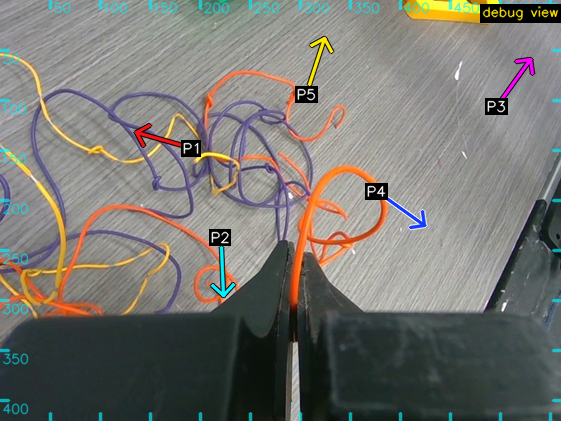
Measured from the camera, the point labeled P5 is 307 millimetres away.
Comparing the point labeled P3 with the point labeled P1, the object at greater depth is the point labeled P3.
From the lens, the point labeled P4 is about 307 millimetres away.
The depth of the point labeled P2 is 232 millimetres.
